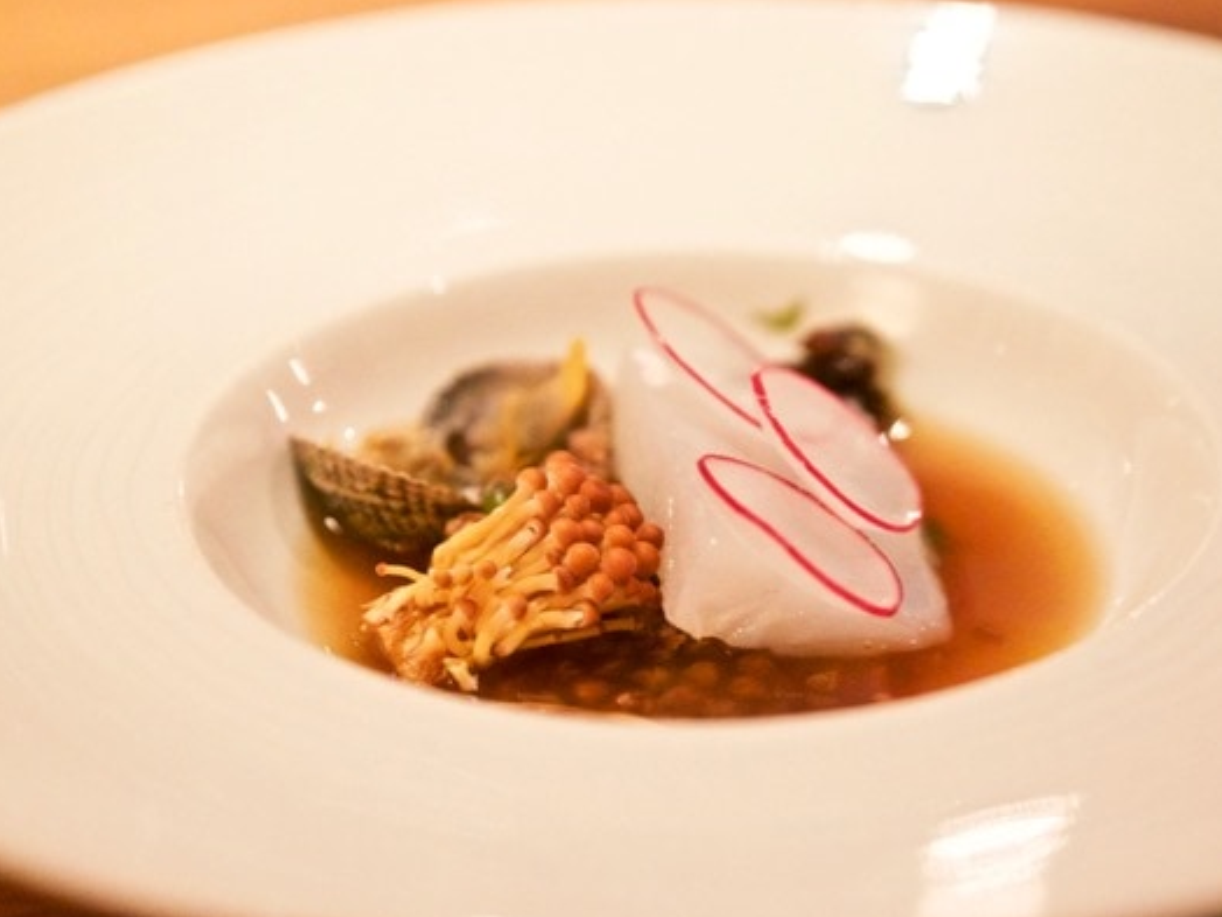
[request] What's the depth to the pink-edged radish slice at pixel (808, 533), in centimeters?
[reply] 31.1 centimeters
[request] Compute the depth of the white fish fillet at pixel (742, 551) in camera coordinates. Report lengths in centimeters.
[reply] 30.5 centimeters
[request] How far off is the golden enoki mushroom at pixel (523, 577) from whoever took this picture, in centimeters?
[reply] 31.2 centimeters
